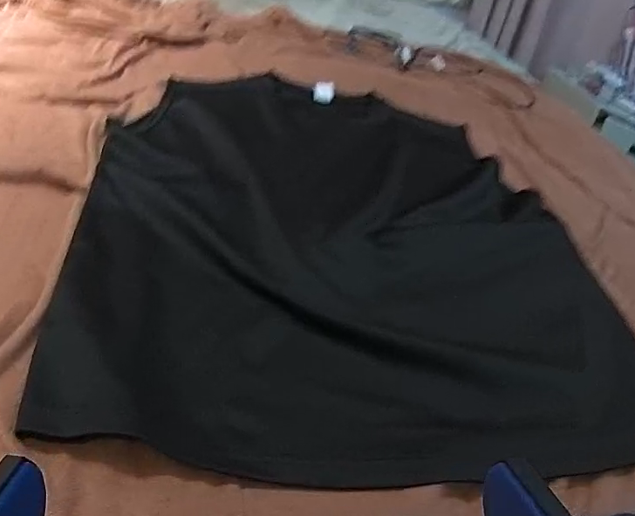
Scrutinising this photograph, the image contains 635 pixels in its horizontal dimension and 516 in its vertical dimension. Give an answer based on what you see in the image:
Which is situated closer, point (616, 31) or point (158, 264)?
point (158, 264)

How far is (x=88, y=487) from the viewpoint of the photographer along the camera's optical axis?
8.41 inches

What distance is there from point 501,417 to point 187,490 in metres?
0.198

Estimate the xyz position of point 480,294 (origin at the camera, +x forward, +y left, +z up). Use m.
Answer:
(0.418, -0.131, -0.028)

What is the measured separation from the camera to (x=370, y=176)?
548 mm

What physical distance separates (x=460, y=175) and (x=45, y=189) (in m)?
0.445

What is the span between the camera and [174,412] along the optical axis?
0.259m

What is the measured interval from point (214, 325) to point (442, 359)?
0.492 feet

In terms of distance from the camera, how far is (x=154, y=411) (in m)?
0.255

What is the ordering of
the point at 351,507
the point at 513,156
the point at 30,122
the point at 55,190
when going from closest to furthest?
the point at 351,507, the point at 55,190, the point at 30,122, the point at 513,156

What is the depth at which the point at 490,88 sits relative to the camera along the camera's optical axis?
0.907 m

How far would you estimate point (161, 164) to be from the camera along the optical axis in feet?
1.500

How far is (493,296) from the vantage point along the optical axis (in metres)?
0.421

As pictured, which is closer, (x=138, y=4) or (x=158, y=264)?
(x=158, y=264)

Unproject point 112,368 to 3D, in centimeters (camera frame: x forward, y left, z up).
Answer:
(26.9, 10.9, -5.8)

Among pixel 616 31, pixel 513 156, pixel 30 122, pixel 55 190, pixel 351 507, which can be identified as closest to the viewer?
pixel 351 507

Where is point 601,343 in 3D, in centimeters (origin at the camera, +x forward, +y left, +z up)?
(41.0, -24.5, -6.8)

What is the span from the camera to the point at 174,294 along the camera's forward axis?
33.1 centimetres

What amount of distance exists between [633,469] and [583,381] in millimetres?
80

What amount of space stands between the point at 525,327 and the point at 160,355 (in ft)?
0.906

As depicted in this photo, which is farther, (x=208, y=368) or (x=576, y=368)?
(x=576, y=368)

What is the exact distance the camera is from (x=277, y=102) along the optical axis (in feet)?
2.118

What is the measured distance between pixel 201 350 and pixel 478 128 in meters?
0.615
